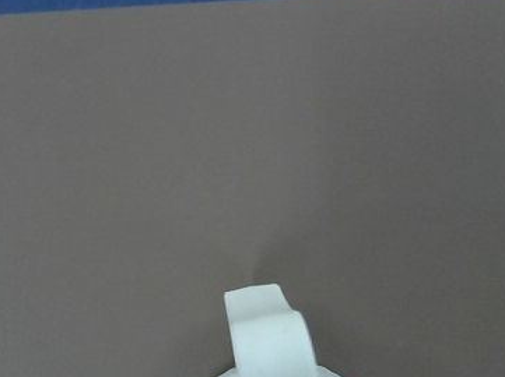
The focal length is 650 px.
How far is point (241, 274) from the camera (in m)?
0.236
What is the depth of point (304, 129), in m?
0.234
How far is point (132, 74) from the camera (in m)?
0.235
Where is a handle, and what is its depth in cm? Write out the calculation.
Pixel: (269, 334)
Edge pixels: (237, 372), (314, 358)
Size in the image = sqrt((314 - 237)**2 + (372 - 358)**2) = 78 px
Actual size ~ 1.8 cm
Depth = focal length * actual size / size in the image = 650 * 1.8 / 78 = 15.0 cm
